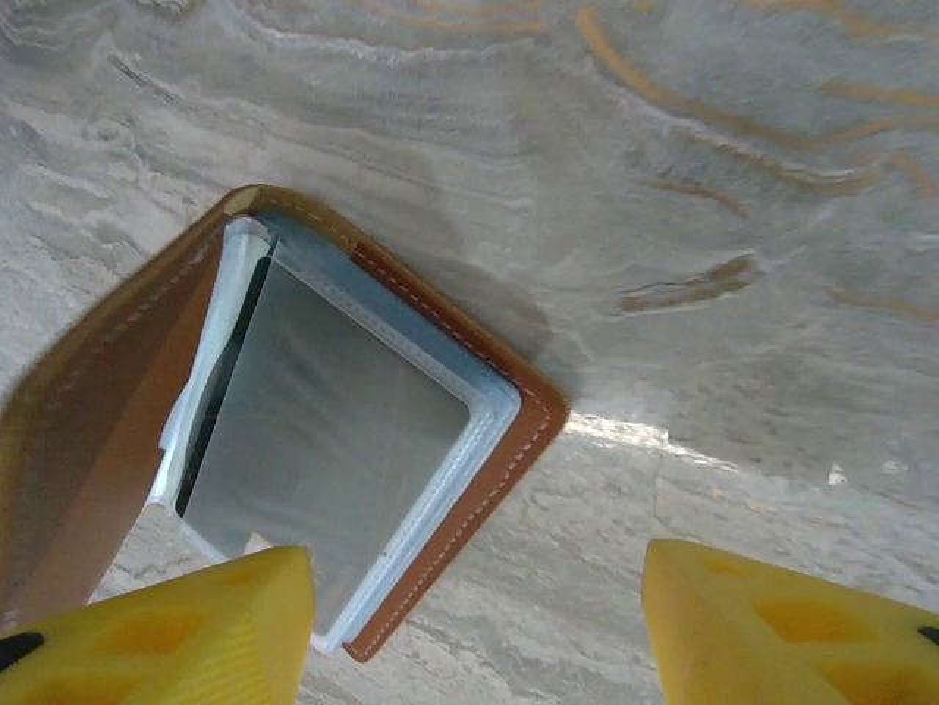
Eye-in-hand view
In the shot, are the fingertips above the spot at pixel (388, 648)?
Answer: Yes.
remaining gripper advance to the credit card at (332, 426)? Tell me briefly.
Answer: 1.6 inches.
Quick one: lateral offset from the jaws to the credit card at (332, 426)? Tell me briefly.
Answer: Should be 1.3 inches to the left.
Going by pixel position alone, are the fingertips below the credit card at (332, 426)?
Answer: Yes.
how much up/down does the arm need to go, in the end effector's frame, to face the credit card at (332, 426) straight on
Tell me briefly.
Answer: Offset is 0.1 inches up.
